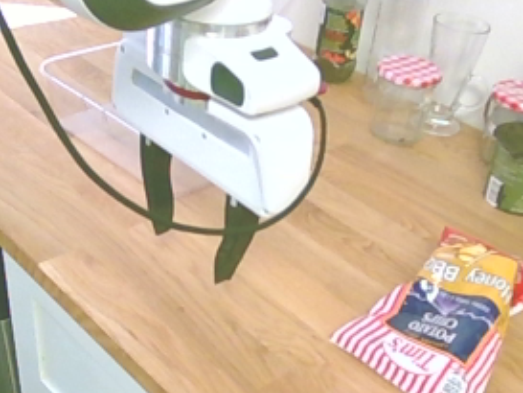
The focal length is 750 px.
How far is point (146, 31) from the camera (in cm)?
58.4
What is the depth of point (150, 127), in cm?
60.0
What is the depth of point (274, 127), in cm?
49.5
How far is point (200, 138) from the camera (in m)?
0.56
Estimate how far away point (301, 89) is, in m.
0.50
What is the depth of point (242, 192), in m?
0.54
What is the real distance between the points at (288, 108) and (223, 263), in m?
0.15
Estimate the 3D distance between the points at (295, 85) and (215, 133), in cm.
7.7
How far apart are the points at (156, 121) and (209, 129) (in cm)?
6.7
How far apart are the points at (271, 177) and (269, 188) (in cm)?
1.0
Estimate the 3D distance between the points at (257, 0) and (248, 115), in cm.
7.6
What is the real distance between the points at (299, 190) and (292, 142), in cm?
4.1
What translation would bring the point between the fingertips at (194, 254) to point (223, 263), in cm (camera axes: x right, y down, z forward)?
2.7, 0.9, -4.8
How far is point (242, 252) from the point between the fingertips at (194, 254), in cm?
6.1
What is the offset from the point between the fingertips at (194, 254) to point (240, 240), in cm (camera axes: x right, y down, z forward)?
4.1, -1.0, -5.8
